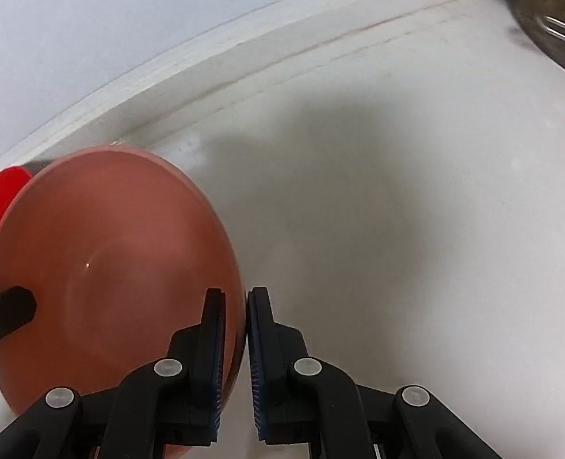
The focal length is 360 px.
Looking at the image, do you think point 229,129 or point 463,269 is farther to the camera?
point 229,129

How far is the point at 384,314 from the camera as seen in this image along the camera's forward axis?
22.5cm

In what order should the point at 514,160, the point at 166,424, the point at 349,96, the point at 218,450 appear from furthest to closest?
1. the point at 349,96
2. the point at 514,160
3. the point at 218,450
4. the point at 166,424

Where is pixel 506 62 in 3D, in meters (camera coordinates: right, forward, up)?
(0.238, 0.283, 0.162)

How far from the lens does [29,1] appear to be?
0.187m

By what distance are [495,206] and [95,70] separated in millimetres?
364

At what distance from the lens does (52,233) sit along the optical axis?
131 mm

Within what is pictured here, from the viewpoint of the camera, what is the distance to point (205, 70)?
31.4 cm

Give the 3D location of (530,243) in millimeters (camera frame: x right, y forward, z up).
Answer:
(186, 218, -14)

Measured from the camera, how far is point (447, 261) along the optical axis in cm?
22.9

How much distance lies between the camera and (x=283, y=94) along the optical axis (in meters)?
0.318

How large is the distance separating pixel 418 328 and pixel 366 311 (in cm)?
3.8

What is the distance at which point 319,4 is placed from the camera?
0.300 meters

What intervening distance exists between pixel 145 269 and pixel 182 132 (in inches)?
8.67

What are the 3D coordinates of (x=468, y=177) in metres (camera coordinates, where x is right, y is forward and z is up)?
(0.147, 0.249, 0.038)

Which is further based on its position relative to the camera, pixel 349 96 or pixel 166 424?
pixel 349 96

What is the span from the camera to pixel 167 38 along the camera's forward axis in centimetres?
28.2

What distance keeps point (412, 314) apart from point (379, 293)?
0.090 feet

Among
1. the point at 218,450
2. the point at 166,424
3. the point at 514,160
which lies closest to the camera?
the point at 166,424

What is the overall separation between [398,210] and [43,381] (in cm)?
24.5

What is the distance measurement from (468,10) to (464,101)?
0.162 m

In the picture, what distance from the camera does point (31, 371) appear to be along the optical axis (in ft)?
0.400

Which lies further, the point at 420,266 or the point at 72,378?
the point at 420,266
